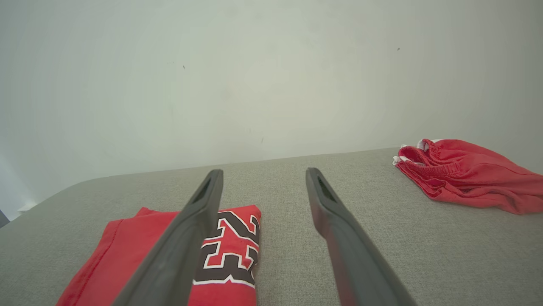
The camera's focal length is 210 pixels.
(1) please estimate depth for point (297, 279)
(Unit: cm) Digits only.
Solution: 21.2
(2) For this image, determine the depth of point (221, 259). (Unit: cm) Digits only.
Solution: 20.5
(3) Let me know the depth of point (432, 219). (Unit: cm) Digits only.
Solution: 25.3
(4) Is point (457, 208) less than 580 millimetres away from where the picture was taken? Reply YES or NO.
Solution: YES.
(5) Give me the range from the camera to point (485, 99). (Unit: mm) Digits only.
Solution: 525
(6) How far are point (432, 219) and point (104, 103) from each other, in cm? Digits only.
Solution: 90.3
